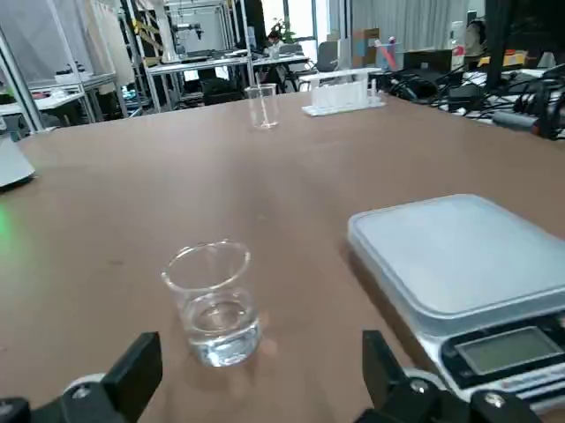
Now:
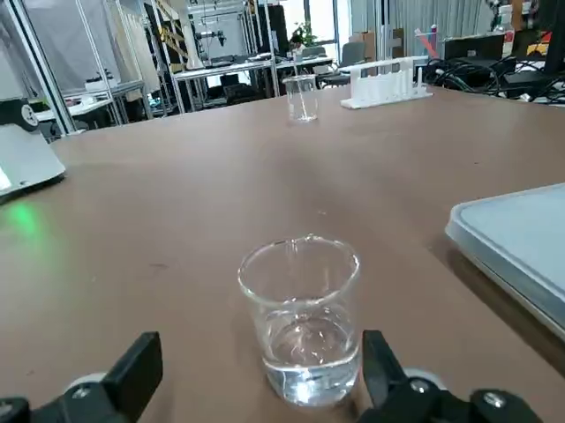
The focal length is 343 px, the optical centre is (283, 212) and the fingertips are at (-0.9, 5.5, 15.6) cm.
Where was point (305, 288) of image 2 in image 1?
[217, 279]
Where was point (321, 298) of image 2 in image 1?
[219, 284]
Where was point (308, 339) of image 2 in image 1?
[221, 318]
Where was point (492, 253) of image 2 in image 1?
[367, 255]
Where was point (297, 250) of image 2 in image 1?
[214, 252]
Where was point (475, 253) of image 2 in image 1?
[360, 255]
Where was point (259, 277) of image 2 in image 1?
[182, 273]
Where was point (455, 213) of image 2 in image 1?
[351, 222]
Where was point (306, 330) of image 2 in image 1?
[223, 310]
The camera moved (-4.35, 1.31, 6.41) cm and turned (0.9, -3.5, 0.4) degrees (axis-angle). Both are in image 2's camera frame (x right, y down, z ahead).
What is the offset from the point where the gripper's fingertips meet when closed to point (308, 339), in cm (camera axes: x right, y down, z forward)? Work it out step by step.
Match in image 1: (221, 318)
Lens distortion: small
Without the rotation = (221, 318) rotated by (-0.9, 3.5, -0.4) degrees = (243, 323)
Shift in x = 243 - 308 = -65 px
Pixels from centre = 243 - 283 = -40 px
Depth = (focal length · move right - pixels from centre · move ahead) / shift = (343 · (-4.35) - (-40) · 6.41) / (-65) = (-1492.05 - (-256.4)) / (-65) = -1235.65 / (-65) = 19.0 cm
Right of the camera = (x - centre x) · depth / focal length = (308 - 283) · 19.0 / 343 = 1.4 cm
Down from the camera = (y - centre y) · depth / focal length = (339 - 212) · 19.0 / 343 = 7.0 cm
From the fingertips = (right, down, depth) - fingertips = (1.4, 7.0, 19.0) - (-0.9, 5.5, 15.6) = (2.3, 1.5, 3.4) cm
Would closing now pinch that exact spot? no
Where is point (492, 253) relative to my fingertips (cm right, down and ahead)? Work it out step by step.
Match in image 1: (367, 255)
Lens distortion: small
Without the rotation = (367, 255) rotated by (-0.9, 3.5, -0.4) degrees = (390, 261)
Shift in x = 390 - 492 = -102 px
Pixels from centre = 390 - 283 = 107 px
Depth = (focal length · move right - pixels from centre · move ahead) / shift = (343 · (-4.35) - 107 · 6.41) / (-102) = (-1492.05 - 685.87) / (-102) = -2177.92 / (-102) = 21.4 cm
Right of the camera = (x - centre x) · depth / focal length = (492 - 283) · 21.4 / 343 = 13.0 cm
Down from the camera = (y - centre y) · depth / focal length = (253 - 212) · 21.4 / 343 = 2.6 cm
From the fingertips = (right, down, depth) - fingertips = (13.0, 2.6, 21.4) - (-0.9, 5.5, 15.6) = (13.9, -2.9, 5.8) cm
Would closing now pinch that exact spot? no
